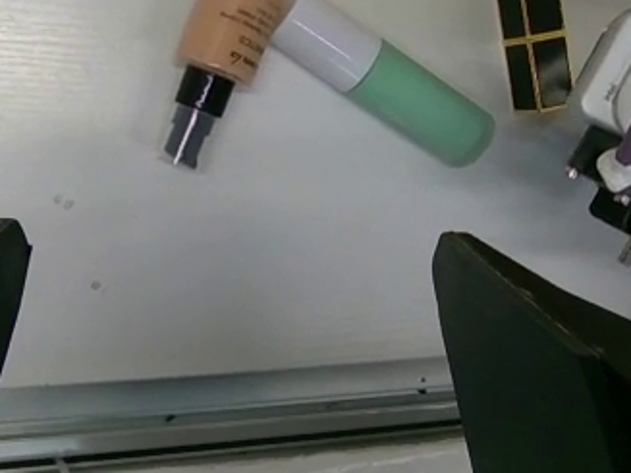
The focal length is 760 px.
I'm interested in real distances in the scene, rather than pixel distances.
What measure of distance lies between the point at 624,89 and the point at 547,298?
0.532ft

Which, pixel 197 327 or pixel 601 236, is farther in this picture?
pixel 601 236

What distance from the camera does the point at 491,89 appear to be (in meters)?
0.394

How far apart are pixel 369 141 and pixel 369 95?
33mm

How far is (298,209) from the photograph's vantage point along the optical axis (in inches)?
14.48

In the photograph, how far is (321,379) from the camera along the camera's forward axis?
390 millimetres

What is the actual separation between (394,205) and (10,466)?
0.220 meters

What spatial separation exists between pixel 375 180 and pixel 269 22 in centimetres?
10.0

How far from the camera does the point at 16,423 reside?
347mm

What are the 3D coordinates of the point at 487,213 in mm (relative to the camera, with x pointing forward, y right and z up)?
(404, 89, 13)

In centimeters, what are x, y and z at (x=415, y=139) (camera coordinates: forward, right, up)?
(36.6, 4.8, 4.7)

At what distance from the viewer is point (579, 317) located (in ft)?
0.334

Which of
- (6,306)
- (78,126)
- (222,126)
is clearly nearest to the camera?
(6,306)

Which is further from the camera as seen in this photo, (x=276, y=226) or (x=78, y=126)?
(x=276, y=226)

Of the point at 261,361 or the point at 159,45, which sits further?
the point at 261,361

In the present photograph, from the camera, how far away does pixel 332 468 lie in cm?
38.9

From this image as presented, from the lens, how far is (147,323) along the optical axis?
35.2cm

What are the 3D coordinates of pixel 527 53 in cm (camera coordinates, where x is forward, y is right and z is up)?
(37.7, 10.5, 9.1)

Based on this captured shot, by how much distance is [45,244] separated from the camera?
330 mm

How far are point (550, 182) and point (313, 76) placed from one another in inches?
5.72

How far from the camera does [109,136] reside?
331mm

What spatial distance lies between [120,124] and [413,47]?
0.491 feet

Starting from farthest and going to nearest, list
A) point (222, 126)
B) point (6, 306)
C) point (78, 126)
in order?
point (222, 126), point (78, 126), point (6, 306)
